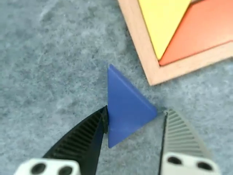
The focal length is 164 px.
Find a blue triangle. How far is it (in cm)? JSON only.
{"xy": [125, 105], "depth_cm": 11.4}
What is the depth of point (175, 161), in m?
0.074
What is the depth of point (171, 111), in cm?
11.4
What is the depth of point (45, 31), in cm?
10.2
